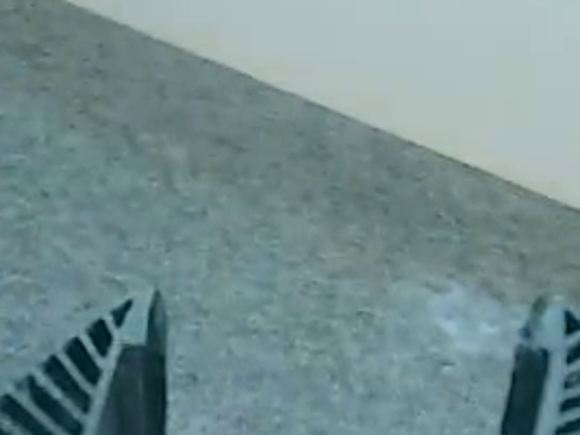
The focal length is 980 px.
From this vantage point, how far off is point (541, 112) (cm)?
52.3 cm
From this vantage point, how far off is point (107, 262) (cm)?
37.4 cm
camera to point (33, 212) distance pls
(Unit: cm)
38.3 cm
